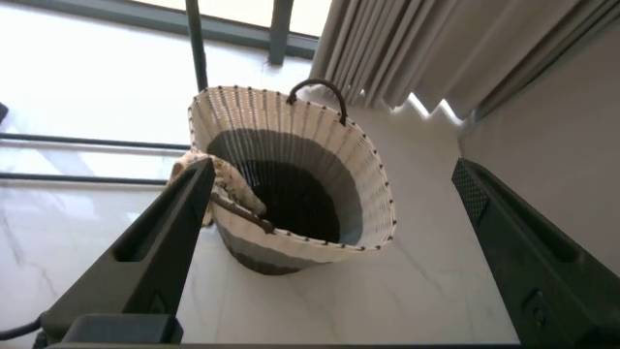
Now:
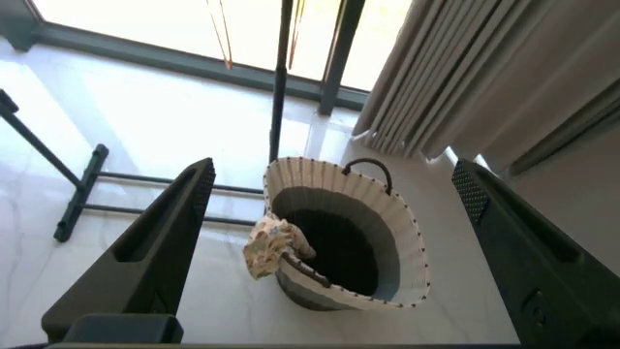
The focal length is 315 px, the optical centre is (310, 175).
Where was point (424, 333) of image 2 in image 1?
[396, 289]
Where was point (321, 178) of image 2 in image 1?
[263, 114]
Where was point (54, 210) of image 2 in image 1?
out of view
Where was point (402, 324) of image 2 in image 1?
[371, 282]
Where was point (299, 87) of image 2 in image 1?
[245, 34]
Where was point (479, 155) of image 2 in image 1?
[442, 100]
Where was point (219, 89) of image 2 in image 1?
[149, 37]
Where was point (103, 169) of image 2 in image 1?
out of view
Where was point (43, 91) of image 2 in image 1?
out of view
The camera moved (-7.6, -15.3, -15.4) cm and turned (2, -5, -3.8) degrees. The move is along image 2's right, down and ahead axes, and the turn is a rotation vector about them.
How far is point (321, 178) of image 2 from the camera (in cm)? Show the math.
Match in image 1: (263, 114)
Lens distortion: small
Without the rotation = (263, 114) rotated by (-2, 5, 3.8) degrees = (295, 124)
Parallax in y = 124 - 178 = -54 px
Pixels from centre = 124 - 175 = -51 px
Depth = (focal length * move down - pixels from centre * move ahead) / parallax = (315 * (-15.3) - (-51) * (-15.4)) / (-54) = (-4819.5 - 785.4) / (-54) = -5604.9 / (-54) = 103.8 cm
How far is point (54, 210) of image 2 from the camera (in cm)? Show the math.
Match in image 1: out of view, so can't triangulate
Depth by eye: about 113.5 cm
